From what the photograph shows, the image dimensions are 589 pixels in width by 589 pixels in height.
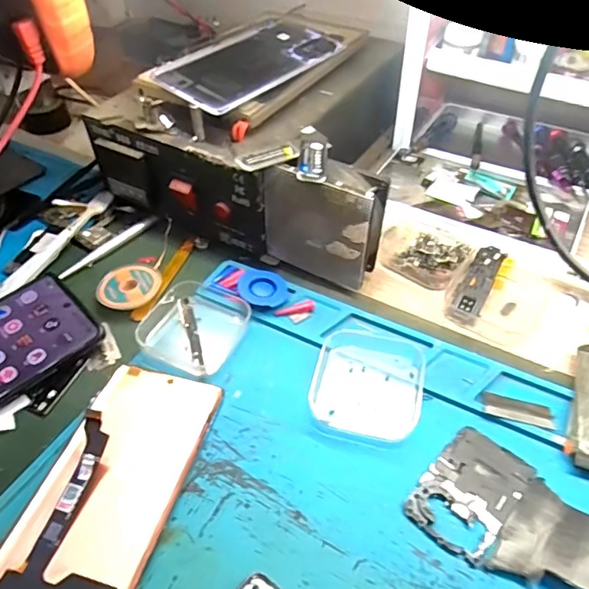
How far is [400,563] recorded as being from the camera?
0.240 metres

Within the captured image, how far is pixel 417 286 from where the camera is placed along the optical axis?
1.221ft

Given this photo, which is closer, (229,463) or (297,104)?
(229,463)

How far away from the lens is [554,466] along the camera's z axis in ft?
0.883

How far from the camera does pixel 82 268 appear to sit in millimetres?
385

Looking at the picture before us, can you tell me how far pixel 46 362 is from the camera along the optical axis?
12.36 inches

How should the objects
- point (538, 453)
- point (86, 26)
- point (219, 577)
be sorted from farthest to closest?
point (86, 26)
point (538, 453)
point (219, 577)

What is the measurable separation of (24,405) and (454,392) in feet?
0.859

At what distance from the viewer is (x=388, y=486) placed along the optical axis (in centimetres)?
26.4

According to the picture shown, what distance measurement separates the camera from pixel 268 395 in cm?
30.8

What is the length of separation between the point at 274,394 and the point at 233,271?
0.108 meters

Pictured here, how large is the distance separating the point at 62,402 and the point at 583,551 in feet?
0.962

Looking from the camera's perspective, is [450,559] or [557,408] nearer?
[450,559]

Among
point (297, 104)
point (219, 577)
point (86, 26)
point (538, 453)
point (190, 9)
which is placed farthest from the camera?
point (190, 9)

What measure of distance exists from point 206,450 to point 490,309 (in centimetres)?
21.7

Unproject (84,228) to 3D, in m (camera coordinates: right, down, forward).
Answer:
(-0.173, -0.054, 0.410)

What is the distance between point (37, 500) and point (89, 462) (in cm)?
3.0

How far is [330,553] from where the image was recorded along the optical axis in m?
0.244

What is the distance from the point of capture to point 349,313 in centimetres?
34.8

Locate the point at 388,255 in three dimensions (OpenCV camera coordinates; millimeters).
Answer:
(75, -31, 397)

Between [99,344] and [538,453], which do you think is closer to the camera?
[538,453]

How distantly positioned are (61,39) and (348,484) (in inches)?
12.14

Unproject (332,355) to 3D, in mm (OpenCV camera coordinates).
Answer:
(24, 39, 318)
